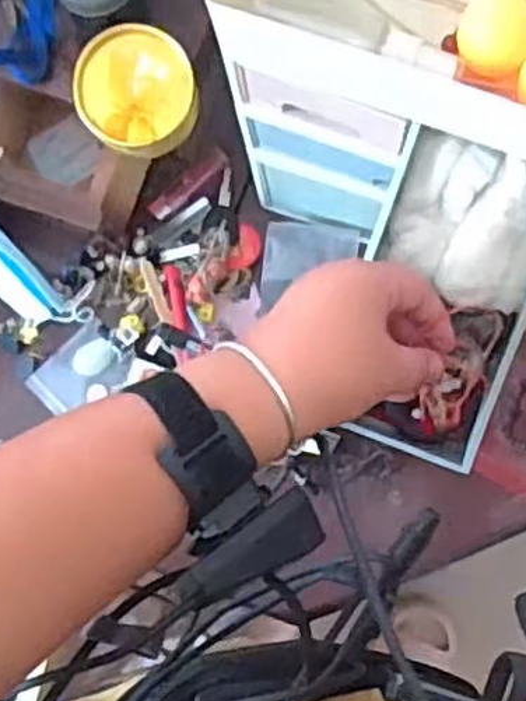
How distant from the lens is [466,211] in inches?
19.64

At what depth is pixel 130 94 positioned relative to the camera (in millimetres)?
632

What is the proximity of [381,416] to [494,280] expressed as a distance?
0.100 metres

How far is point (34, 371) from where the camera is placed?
728 mm

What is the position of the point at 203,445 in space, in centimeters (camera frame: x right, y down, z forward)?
(-2.5, 4.1, 36.8)

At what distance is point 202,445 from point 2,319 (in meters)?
0.418

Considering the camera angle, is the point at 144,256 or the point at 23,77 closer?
the point at 23,77

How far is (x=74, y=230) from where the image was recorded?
72.7 centimetres

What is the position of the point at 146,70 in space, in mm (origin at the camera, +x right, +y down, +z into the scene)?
(-80, -192, 627)

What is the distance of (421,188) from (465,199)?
0.025m

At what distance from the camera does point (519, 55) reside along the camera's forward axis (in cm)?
44.2

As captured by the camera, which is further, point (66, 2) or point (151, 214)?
point (151, 214)

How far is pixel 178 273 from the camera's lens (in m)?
0.721

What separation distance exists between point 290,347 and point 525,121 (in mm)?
193

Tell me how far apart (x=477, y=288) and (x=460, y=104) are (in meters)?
0.100

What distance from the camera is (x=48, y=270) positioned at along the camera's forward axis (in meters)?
0.722

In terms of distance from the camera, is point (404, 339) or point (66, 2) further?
point (66, 2)

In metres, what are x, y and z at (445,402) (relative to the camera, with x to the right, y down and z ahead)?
(0.106, 0.031, 0.507)

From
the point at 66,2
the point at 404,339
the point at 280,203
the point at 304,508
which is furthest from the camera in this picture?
the point at 280,203

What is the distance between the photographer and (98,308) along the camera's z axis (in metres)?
0.733

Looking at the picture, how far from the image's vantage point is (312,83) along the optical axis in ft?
1.678

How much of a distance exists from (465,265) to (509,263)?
0.025 meters

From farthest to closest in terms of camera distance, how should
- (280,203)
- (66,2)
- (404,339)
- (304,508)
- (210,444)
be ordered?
1. (280,203)
2. (66,2)
3. (404,339)
4. (304,508)
5. (210,444)
